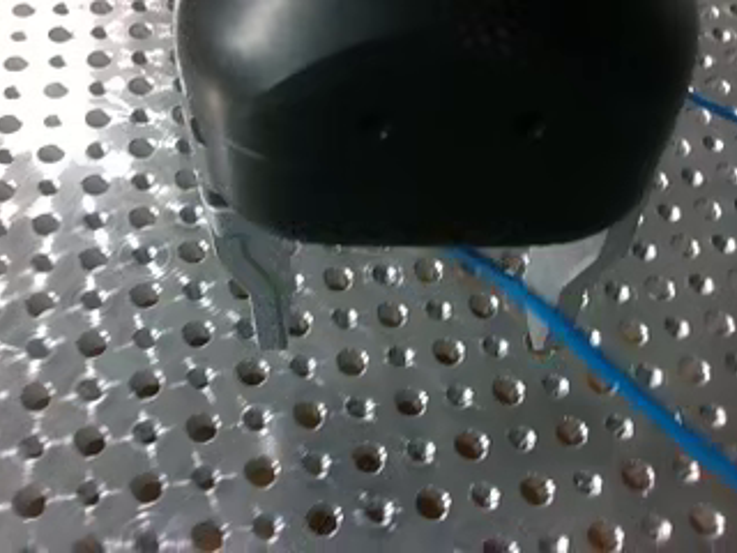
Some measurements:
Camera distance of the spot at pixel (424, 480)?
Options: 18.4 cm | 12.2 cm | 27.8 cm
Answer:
18.4 cm
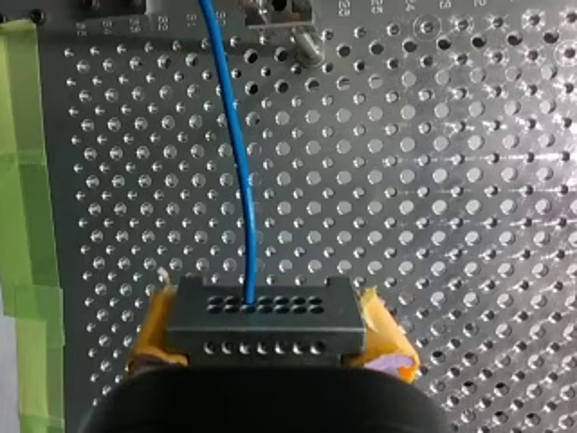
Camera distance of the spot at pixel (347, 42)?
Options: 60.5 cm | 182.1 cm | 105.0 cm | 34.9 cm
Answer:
34.9 cm
